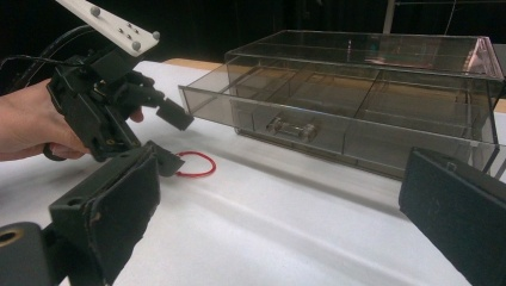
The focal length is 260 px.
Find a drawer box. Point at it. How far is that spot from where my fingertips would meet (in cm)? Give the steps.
Where the fingertips would meet: pixel (273, 157), depth ~ 11.2 cm
Drawer box: pixel (358, 89), depth ~ 22.2 cm
Forward = object depth - fingertip depth = 22.2 - 11.2 = 11.0 cm
Right of the fingertips ~ 8.2 cm
Down from the fingertips ~ -5.2 cm
Straight-line distance = sqrt(forward**2 + right**2 + down**2) = sqrt(11.0**2 + 8.2**2 + (-5.2)**2) = 14.7 cm
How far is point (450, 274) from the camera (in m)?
0.170
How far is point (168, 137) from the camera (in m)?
0.348
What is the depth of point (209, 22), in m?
1.533
